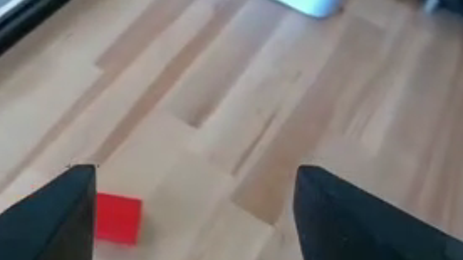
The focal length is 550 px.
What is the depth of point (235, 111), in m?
0.481
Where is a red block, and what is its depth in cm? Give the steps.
Location: (119, 210)
Edges: (113, 241), (121, 196)
Apparent span = sqrt((121 - 113)^2 + (241 - 196)^2) = 46 px
True span: about 3.1 cm
Distance from the camera = focal length * true span / apparent span = 550 * 3.1 / 46 = 37.1 cm
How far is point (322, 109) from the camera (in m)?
0.496
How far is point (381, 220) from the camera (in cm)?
8.1
